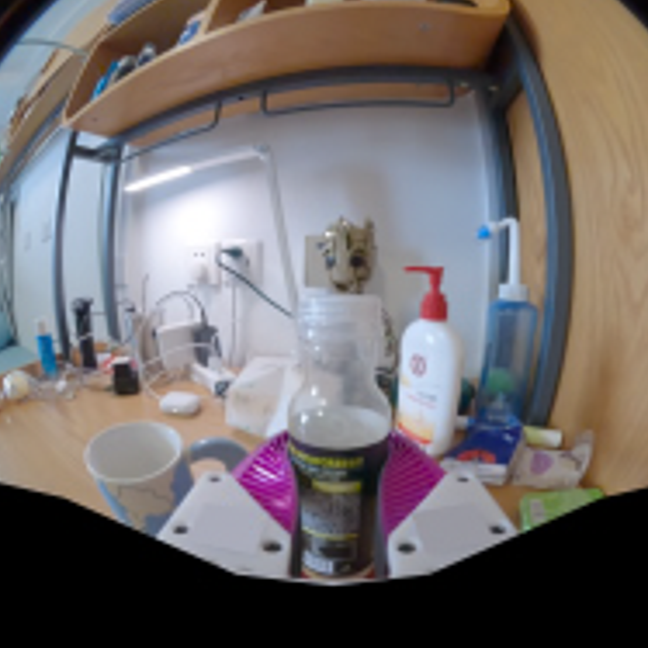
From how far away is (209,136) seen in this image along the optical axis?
528 mm

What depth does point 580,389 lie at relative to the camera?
232 millimetres

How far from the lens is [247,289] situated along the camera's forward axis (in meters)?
0.570

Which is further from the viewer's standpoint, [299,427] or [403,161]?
[403,161]

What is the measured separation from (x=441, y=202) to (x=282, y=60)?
1.180 ft

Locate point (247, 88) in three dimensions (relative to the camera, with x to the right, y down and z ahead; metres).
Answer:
(-0.129, -0.379, 0.367)

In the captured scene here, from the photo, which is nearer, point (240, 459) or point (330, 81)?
point (240, 459)

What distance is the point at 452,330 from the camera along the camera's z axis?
0.898ft

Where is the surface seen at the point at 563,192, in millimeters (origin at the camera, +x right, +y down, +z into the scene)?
(273, -147, 236)

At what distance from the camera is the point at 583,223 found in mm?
219

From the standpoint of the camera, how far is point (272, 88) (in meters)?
0.365

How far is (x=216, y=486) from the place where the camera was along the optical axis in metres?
0.089

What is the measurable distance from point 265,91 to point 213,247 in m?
0.320

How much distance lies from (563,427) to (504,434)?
88 millimetres

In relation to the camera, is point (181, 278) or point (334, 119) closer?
point (334, 119)

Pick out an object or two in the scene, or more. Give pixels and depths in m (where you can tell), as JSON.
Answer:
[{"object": "mug", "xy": [136, 473]}, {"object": "bottle", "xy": [337, 445], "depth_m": 0.103}]

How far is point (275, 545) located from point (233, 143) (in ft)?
2.128

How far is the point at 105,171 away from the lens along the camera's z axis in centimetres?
56.3
